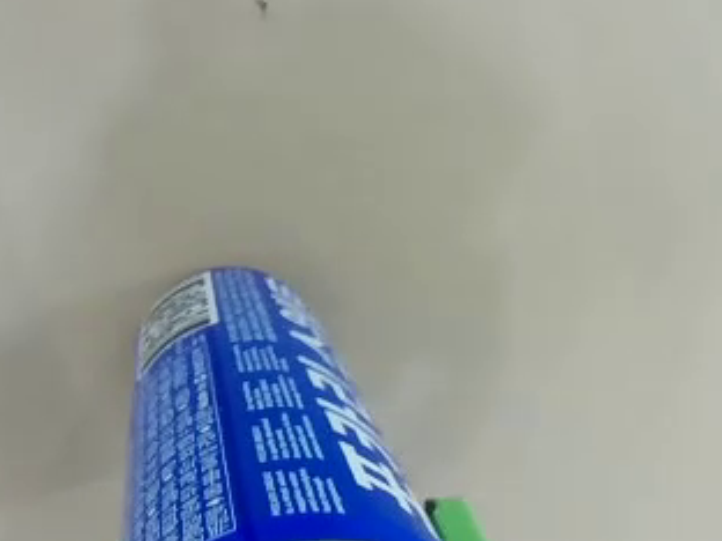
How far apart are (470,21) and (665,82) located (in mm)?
64

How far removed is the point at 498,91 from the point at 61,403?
14.7 centimetres

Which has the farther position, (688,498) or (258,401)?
(688,498)

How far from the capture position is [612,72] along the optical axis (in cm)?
23.0

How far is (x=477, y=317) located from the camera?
240 mm

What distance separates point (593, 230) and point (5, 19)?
6.77 inches

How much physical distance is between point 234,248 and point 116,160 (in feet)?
0.127

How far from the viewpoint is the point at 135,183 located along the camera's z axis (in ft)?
0.680

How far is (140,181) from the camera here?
207 millimetres

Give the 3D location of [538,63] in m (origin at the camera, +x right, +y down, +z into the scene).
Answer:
(0.050, -0.057, 0.224)

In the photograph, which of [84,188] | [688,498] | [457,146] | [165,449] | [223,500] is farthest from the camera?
[688,498]

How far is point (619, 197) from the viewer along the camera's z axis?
241mm

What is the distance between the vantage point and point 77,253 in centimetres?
20.8

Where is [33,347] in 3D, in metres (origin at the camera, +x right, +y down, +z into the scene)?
(-0.087, 0.021, 0.212)

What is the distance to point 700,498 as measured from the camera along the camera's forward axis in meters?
0.282

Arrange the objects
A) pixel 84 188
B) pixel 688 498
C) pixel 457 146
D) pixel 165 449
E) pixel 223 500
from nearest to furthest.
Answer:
pixel 223 500 → pixel 165 449 → pixel 84 188 → pixel 457 146 → pixel 688 498

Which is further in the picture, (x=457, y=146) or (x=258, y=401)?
(x=457, y=146)

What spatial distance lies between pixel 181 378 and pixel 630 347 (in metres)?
0.155

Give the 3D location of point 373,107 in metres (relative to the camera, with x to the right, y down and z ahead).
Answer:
(0.004, -0.043, 0.217)

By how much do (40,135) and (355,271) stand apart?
3.57 inches

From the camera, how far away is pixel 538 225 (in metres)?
0.237

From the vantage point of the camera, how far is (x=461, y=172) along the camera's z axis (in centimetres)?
22.7

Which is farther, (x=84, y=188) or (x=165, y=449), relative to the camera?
(x=84, y=188)
